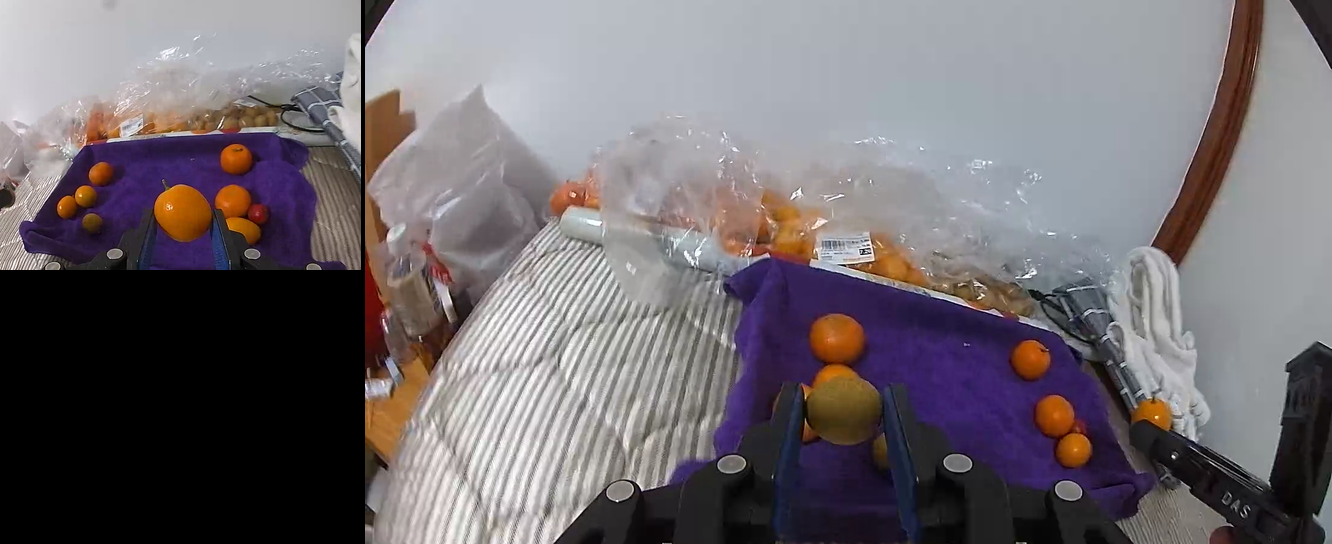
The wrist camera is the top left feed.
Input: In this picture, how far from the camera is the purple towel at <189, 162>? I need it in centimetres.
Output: 31.2
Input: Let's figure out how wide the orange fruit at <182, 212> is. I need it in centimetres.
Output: 2.8
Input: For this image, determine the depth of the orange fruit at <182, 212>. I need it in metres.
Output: 0.102
